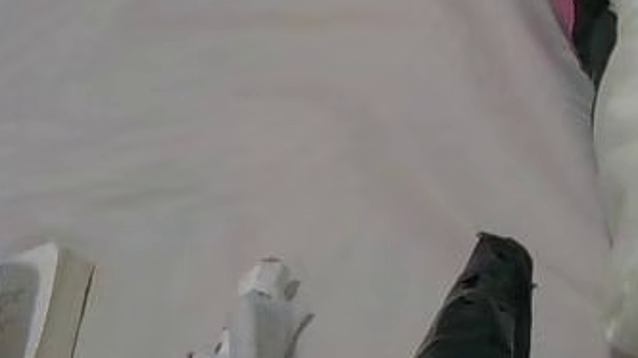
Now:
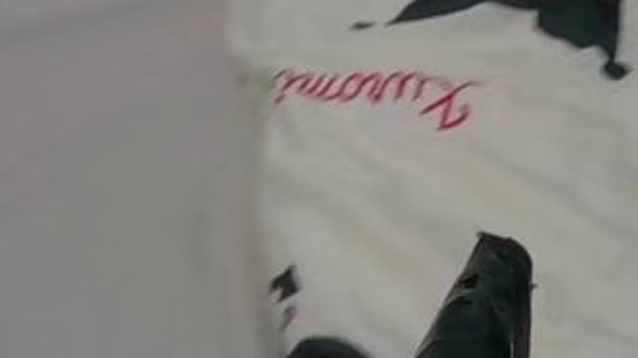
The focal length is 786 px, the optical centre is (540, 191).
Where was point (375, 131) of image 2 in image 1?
out of view
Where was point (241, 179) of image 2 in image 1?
out of view
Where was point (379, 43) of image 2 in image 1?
out of view
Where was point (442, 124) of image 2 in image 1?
out of view
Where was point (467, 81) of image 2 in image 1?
out of view
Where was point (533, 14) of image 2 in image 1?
out of view
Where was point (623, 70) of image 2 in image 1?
out of view
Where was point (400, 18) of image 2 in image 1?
out of view
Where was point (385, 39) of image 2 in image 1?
out of view
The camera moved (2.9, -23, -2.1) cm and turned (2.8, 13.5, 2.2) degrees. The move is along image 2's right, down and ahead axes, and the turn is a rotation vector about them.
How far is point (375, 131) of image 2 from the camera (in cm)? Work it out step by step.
In image 1: out of view, so can't triangulate
Depth by eye ≈ 52.0 cm
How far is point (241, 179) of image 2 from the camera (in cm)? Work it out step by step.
In image 1: out of view, so can't triangulate
Depth by eye ≈ 57.8 cm
